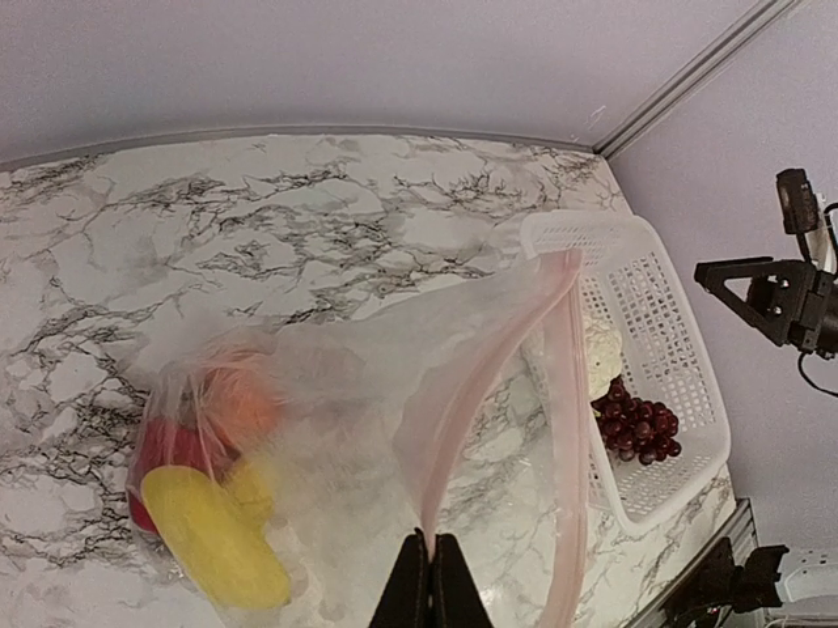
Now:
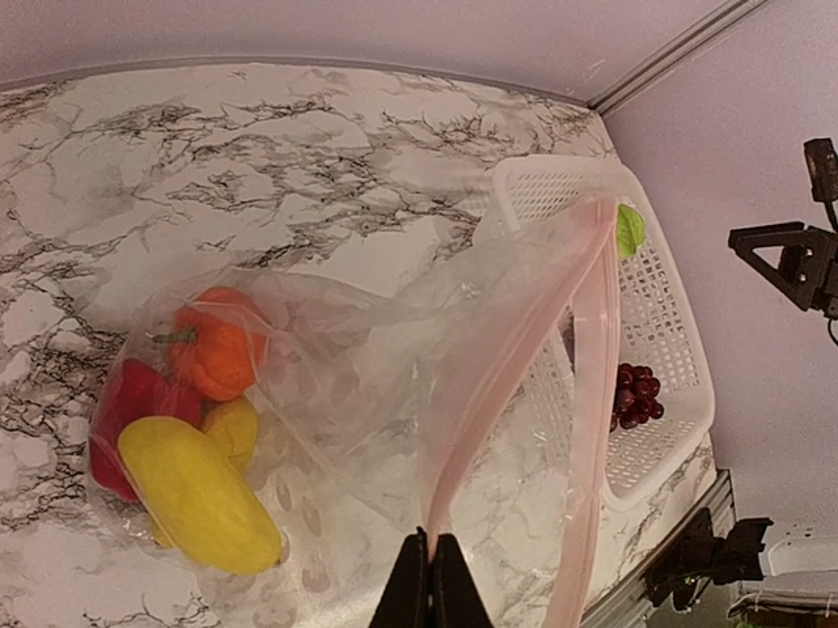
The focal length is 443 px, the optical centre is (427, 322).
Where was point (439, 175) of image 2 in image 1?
[450, 235]
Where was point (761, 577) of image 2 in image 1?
[780, 604]
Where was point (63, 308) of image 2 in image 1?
[106, 369]
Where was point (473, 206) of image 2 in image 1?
[484, 262]
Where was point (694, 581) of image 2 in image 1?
[716, 610]
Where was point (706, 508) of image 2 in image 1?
[726, 537]
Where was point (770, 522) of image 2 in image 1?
[786, 550]
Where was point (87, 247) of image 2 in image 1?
[126, 314]
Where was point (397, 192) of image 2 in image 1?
[411, 254]
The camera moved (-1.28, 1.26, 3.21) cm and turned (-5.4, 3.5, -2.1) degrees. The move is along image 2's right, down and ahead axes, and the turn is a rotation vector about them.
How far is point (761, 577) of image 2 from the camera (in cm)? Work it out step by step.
In image 1: (780, 604)
Lens distortion: too large to triangulate
Depth ≈ 38.7 cm
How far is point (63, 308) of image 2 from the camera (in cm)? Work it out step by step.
In image 1: (106, 369)
Lens distortion: too large to triangulate
Depth ≈ 26.5 cm
